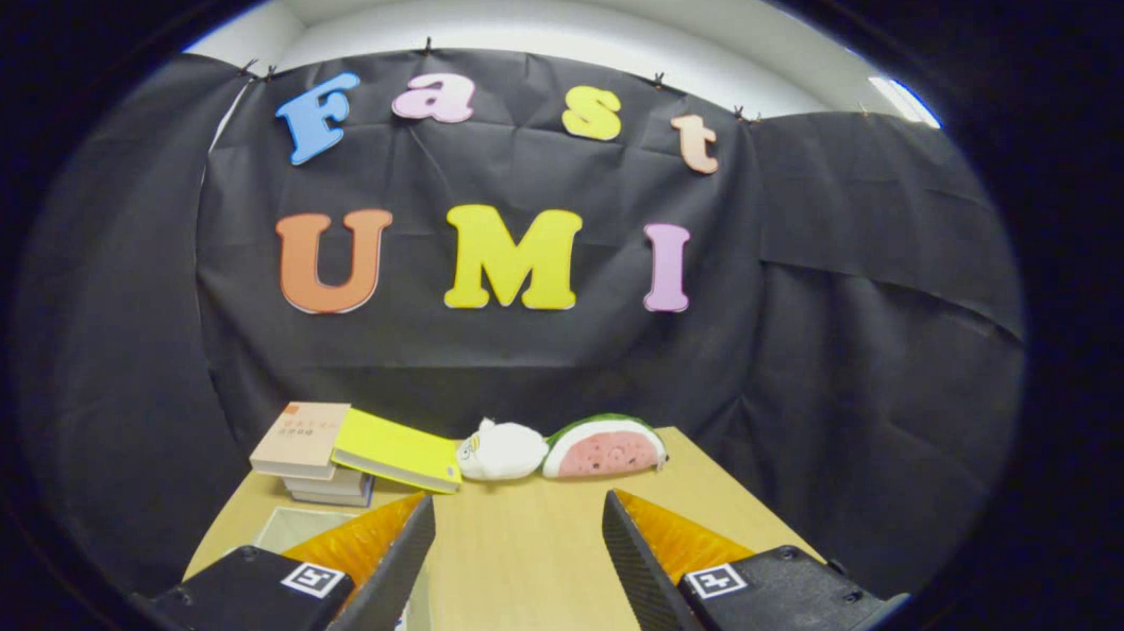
Set the gripper width for the white plush near x=501, y=453: how wide is it?
A: 25.1 centimeters B: 16.8 centimeters

B

Estimate the distance that separates the watermelon-slice plush near x=605, y=444 and the white plush near x=501, y=453.
A: 39.4 centimeters B: 21.4 centimeters

B

Please report the distance between the lens and the watermelon-slice plush near x=605, y=444.
A: 42.1 centimeters B: 67.1 centimeters

B

What's the camera depth reading for the white plush near x=501, y=453?
A: 31.1 centimeters B: 7.5 centimeters C: 63.5 centimeters D: 15.3 centimeters

C

